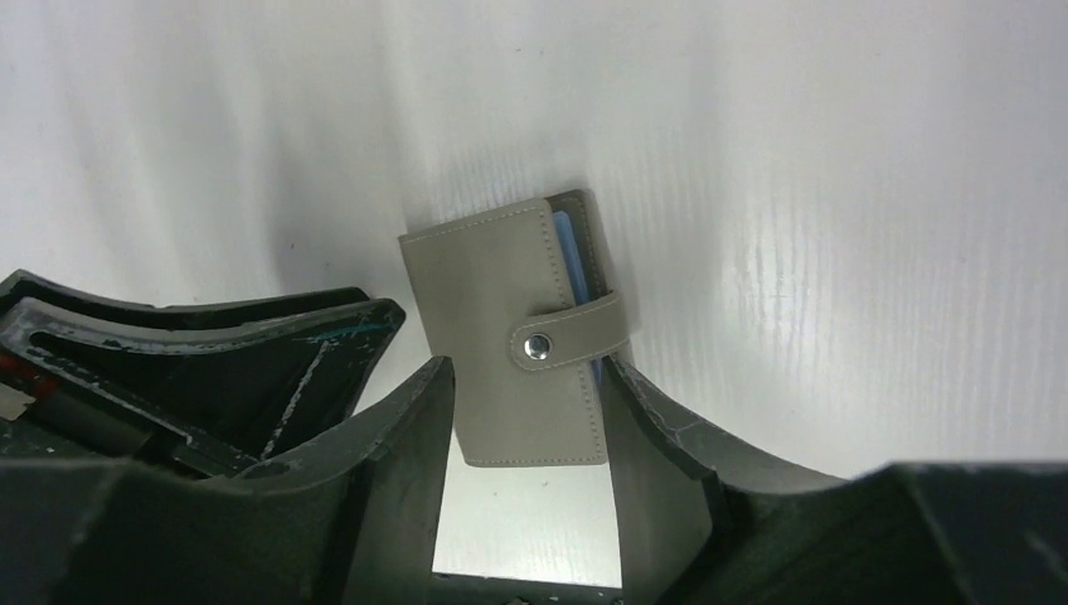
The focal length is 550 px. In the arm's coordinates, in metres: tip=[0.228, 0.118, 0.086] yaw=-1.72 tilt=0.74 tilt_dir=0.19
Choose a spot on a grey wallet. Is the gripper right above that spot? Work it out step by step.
Grey wallet: at (520, 309)
Spot straight below the gripper: (568, 322)
Offset right in the picture ≈ -0.020 m
Offset up in the picture ≈ 0.002 m
Picture right, in the arm's axes = (cos(yaw), sin(yaw)) = (cos(-1.72), sin(-1.72)) = (-0.149, -0.989)
Picture up, in the arm's axes = (-sin(yaw), cos(yaw)) = (0.989, -0.149)
Move = offset right * picture right + offset up * picture up = -0.020 * (-0.149, -0.989) + 0.002 * (0.989, -0.149) = (0.005, 0.019) m
New position = tip + move = (0.228, 0.118) + (0.005, 0.019) = (0.233, 0.137) m
Distance to move = sqrt(0.005^2 + 0.019^2) = 0.01965 m
Lined up (within 0.02 m)? 0.01965 < 0.02, so yes
